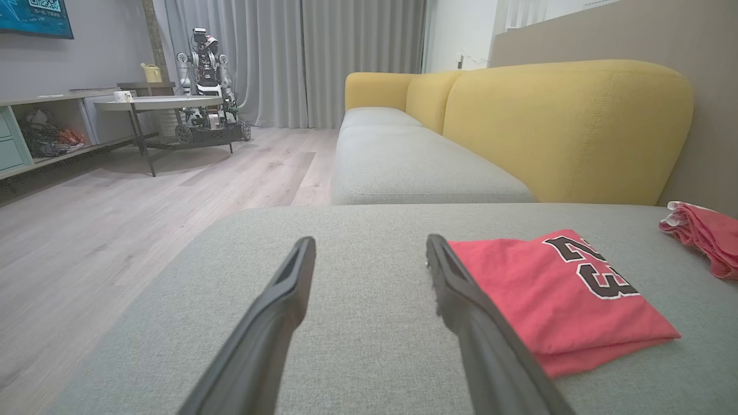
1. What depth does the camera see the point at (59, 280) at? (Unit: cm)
86.9 centimeters
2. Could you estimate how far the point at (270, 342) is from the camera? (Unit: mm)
65 millimeters
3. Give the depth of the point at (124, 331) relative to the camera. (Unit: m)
0.284 meters
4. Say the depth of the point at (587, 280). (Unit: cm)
28.6 centimeters
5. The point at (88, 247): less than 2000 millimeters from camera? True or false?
true
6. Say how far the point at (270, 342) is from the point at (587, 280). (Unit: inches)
13.2 inches
